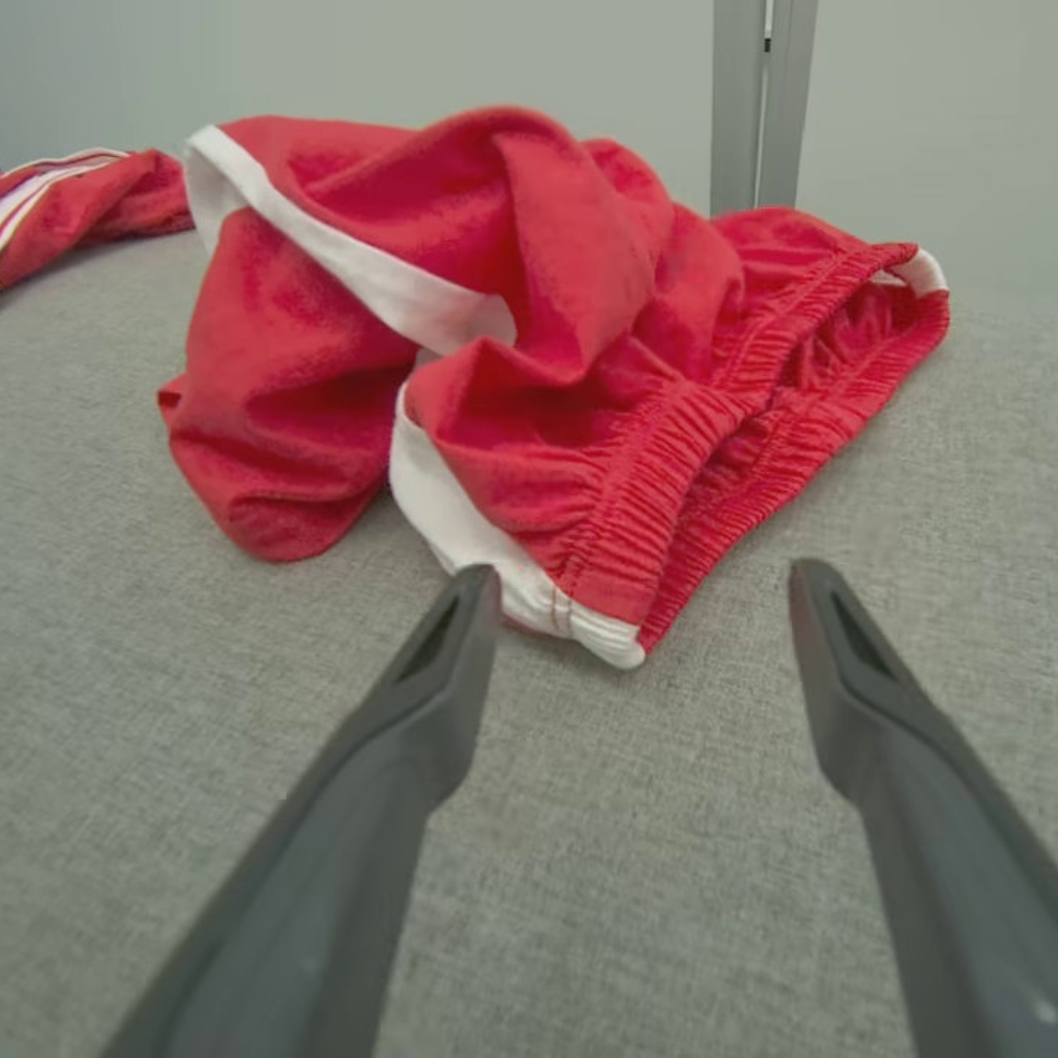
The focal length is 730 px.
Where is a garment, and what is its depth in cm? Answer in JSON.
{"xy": [587, 354], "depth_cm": 14.8}
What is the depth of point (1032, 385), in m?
0.232
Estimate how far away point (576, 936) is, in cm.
12.0
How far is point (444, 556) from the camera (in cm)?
16.5
